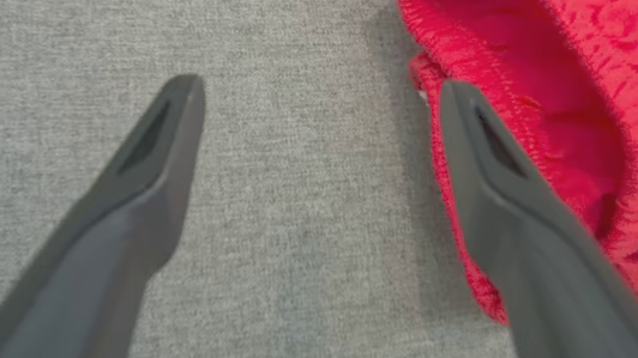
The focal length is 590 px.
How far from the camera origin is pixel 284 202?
0.167m

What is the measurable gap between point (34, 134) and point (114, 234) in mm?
89

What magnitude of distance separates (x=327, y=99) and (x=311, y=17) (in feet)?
0.088

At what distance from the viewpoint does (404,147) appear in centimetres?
17.9

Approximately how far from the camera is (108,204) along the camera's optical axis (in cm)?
7.9

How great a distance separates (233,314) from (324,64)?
0.075 metres

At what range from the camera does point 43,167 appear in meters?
0.149

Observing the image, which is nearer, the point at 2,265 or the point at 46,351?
the point at 46,351

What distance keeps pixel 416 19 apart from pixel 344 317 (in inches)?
3.38

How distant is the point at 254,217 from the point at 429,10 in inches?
3.03

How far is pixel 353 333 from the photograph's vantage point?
171 millimetres

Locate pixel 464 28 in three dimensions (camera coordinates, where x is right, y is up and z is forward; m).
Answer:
(0.043, 0.044, 0.166)

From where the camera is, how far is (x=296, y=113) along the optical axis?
170mm

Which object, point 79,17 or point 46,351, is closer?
point 46,351

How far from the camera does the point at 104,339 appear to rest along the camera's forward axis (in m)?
0.072

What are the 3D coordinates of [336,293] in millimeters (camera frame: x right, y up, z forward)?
(5, -31, 170)

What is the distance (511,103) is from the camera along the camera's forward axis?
163mm

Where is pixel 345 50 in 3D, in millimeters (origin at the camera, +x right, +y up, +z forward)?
(9, 40, 177)

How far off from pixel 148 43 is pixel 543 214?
121 mm

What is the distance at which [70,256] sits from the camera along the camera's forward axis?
0.072 metres
